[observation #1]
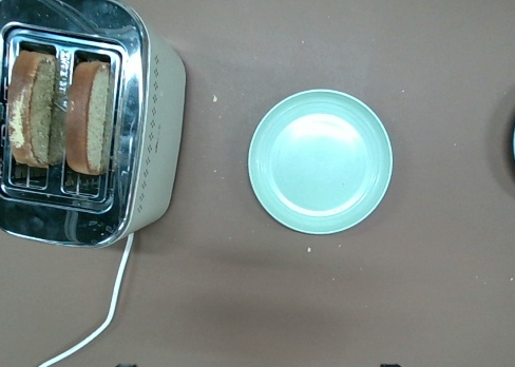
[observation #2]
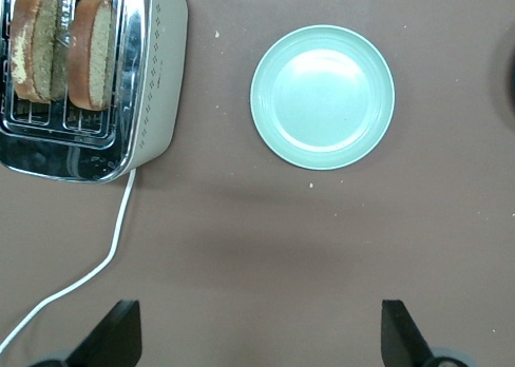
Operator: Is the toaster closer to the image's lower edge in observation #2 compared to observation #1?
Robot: no
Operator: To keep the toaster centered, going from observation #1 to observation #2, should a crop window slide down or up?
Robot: up
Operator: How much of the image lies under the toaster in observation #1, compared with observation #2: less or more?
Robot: less
